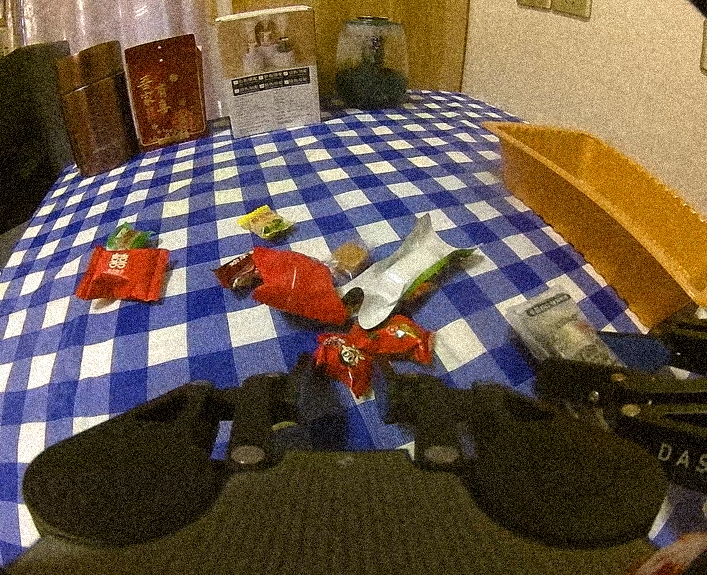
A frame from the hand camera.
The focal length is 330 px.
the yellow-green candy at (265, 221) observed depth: 25.7 centimeters
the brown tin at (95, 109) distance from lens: 31.8 centimeters
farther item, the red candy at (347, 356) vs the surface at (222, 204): the surface at (222, 204)
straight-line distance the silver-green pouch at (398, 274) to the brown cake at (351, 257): 4.3 centimeters
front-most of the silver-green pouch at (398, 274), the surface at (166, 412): the surface at (166, 412)
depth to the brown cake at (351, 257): 22.7 centimeters
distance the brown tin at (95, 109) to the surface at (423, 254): 47.3 centimeters
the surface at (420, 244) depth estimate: 22.4 centimeters
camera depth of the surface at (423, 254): 20.7 centimeters
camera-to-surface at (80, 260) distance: 23.2 centimeters
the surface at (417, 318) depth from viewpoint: 19.6 centimeters
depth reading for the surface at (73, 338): 17.3 centimeters
